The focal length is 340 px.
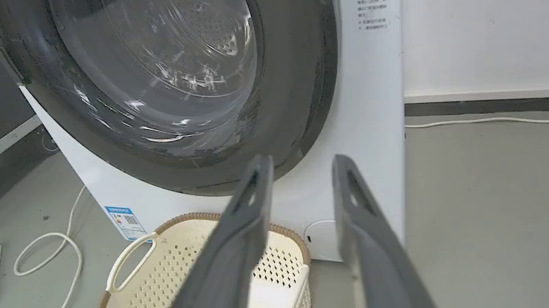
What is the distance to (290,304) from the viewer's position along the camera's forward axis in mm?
428

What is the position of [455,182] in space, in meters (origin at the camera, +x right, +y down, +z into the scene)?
(0.412, 0.065, 0.746)

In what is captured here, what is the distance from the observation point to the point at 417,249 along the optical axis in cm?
63.9

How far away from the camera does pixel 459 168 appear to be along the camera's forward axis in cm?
77.7

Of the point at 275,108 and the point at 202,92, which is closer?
the point at 275,108

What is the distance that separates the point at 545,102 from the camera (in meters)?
0.83

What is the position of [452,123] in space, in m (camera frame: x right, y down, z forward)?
(0.501, -0.087, 0.921)

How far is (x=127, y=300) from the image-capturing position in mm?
559

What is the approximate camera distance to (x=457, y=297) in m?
0.55

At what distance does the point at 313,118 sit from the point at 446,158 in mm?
587

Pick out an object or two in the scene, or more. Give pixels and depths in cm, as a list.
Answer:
- machine (365,108): 40.7 cm
- door (296,73): 35.6 cm

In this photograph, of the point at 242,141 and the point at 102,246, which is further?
the point at 102,246

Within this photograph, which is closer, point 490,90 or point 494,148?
point 494,148

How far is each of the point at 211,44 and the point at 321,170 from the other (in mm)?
232

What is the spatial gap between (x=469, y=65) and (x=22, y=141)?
156.4 cm

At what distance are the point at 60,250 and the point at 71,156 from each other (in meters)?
0.37

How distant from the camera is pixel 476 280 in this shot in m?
0.56

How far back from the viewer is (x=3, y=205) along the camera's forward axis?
1134 mm
